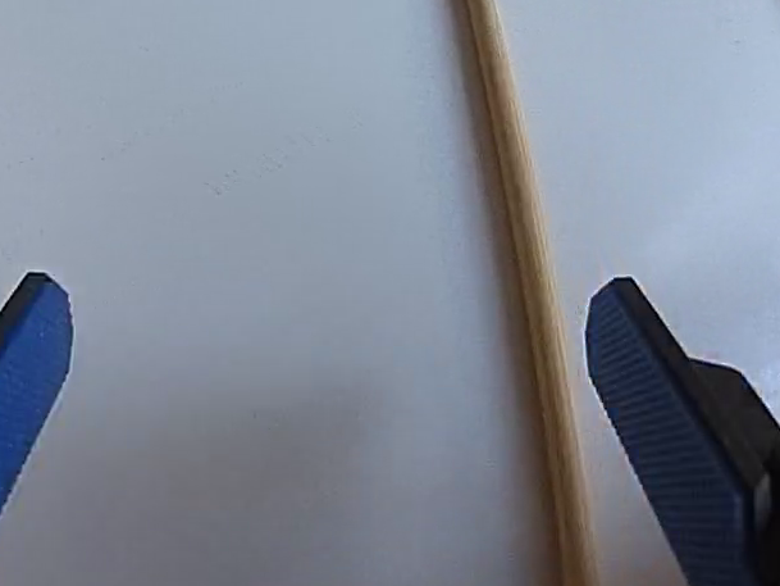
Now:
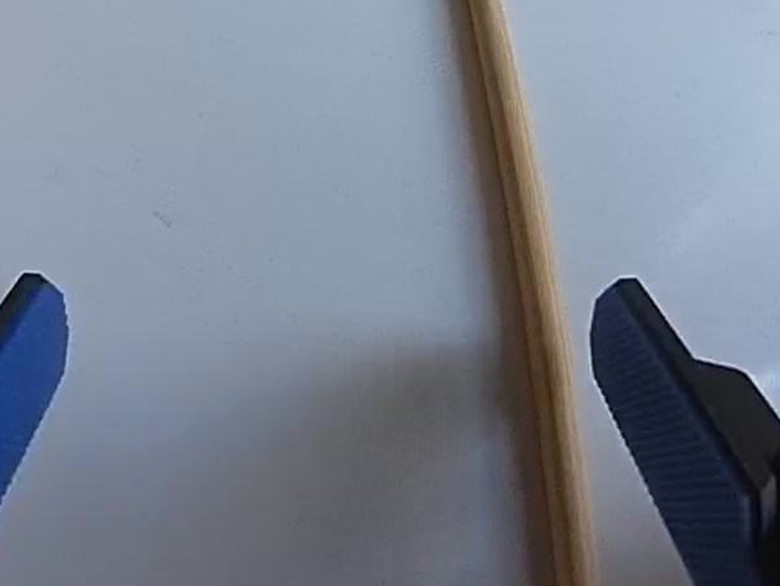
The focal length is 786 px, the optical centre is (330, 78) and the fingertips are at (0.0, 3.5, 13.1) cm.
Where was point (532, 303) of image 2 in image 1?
[532, 298]
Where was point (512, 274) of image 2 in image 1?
[513, 272]
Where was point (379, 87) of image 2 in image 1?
[392, 94]
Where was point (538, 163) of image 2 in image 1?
[535, 171]
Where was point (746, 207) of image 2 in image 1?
[721, 222]
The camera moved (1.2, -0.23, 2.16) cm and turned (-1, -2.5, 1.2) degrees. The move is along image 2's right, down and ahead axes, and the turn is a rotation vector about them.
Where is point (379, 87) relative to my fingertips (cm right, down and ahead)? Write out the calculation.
Same point in image 1: (392, 94)
Lens distortion: small
Corrected for the turn = (392, 94) rotated by (1, 2.5, -1.2) degrees = (427, 79)
Shift in x = 427 - 379 = 48 px
Pixels from centre = 427 - 330 = 97 px
Depth = (focal length * move right - pixels from centre * move ahead) / shift = (786 * 1.2 - 97 * 2.16) / 48 = (943.2 - 209.52) / 48 = 733.68 / 48 = 15.3 cm
Right of the camera = (x - centre x) * depth / focal length = (379 - 330) * 15.3 / 786 = 1.0 cm
Down from the camera = (y - centre y) * depth / focal length = (87 - 78) * 15.3 / 786 = 0.2 cm
Offset = (right, down, depth) - fingertips = (1.0, 0.2, 15.3) - (0.0, 3.5, 13.1) = (1.0, -3.3, 2.2) cm
Between the fingers? no
